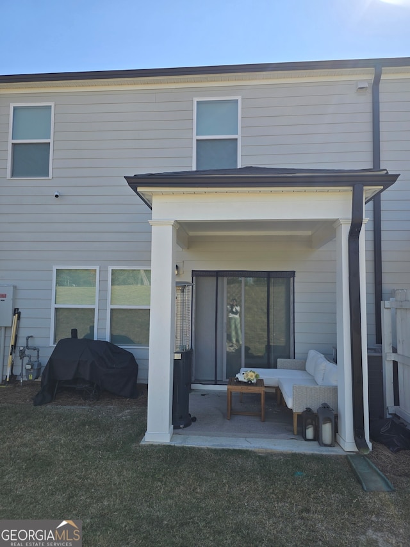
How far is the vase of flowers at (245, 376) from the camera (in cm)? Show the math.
Edges: (235, 376), (259, 376)
Real span ≈ 33.3 cm
Apparent span = 259 − 235 = 24 px
Focal length ≈ 360 px
Distance from the camera = focal length × real span ÷ apparent span = 360 × 33.3 ÷ 24 = 499.5 cm
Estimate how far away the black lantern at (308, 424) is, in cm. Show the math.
Edges: (308, 407), (309, 441)
Real span ≈ 38.4 cm
Apparent span = √((309 − 308)² + (441 − 407)²) = 34 px
Distance from the camera = focal length × real span ÷ apparent span = 360 × 38.4 ÷ 34 = 406.6 cm
